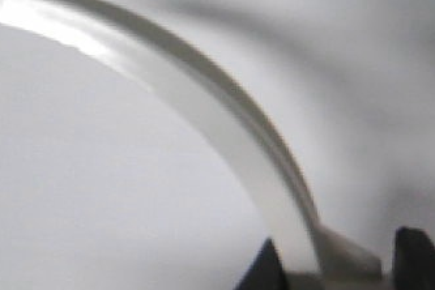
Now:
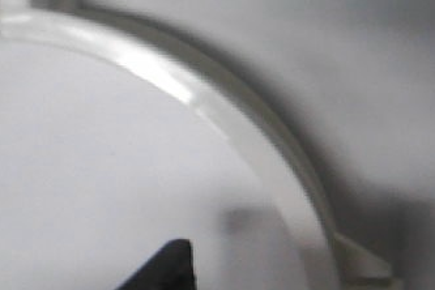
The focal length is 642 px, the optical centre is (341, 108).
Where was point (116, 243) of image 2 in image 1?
out of view
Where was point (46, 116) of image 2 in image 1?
out of view
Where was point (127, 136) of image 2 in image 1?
out of view
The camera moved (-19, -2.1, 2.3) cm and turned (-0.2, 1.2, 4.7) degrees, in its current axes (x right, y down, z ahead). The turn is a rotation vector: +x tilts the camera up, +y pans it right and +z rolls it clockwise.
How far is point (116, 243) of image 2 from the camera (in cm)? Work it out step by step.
Match in image 1: out of view, so can't triangulate
Estimated depth ≈ 14.0 cm
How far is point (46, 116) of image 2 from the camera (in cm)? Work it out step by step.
Match in image 1: out of view, so can't triangulate
Estimated depth ≈ 13.6 cm
